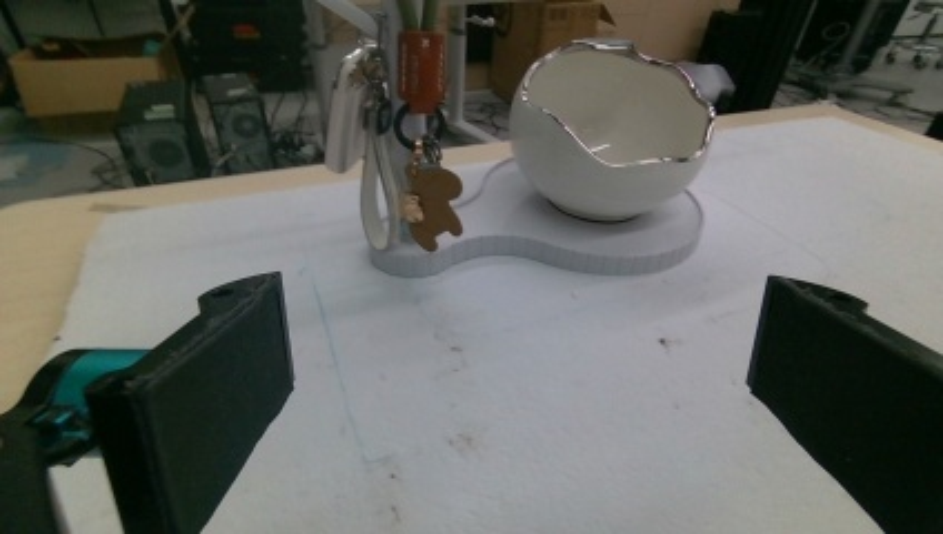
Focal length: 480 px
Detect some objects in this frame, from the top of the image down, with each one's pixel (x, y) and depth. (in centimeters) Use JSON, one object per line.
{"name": "cardboard box", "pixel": [528, 32], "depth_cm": 225.1}
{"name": "cardboard box", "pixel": [94, 81], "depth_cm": 191.9}
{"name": "black computer speaker", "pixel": [239, 114], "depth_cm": 150.1}
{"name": "white ceramic bowl", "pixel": [606, 130], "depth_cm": 37.9}
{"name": "black computer speaker", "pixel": [159, 134], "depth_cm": 129.7}
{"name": "brown bear keychain", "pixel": [428, 210], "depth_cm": 27.9}
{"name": "gray wavy tray", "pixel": [501, 214], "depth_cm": 34.4}
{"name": "white wrist strap keychain", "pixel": [381, 232], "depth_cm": 30.1}

